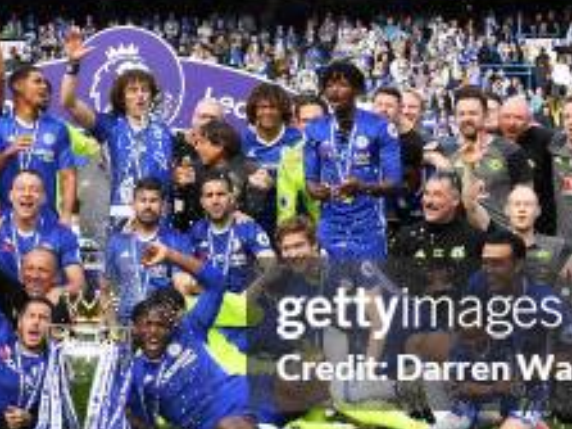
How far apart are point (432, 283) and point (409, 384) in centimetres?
56

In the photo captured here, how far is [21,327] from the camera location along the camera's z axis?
34.8ft

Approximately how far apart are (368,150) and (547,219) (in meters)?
1.53

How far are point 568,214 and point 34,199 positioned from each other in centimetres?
371

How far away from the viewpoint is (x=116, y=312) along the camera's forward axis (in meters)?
11.4

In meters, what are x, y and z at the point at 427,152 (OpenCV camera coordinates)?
(0.92, -0.40, 13.02)

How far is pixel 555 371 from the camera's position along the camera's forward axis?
11.2m

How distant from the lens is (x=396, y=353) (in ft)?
35.3

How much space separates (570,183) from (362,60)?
2856 cm

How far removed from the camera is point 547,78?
4024 centimetres

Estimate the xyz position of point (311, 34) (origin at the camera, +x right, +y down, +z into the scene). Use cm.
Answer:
(57, -398, 4380)

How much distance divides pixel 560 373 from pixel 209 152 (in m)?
2.39

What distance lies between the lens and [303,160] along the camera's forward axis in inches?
479

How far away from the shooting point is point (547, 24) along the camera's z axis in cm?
4478

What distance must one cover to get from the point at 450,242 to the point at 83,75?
34.7 ft

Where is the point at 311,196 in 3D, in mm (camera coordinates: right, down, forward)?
(153, -109, 11972)

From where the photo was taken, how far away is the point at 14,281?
1091cm

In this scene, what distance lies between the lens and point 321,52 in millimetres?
42449
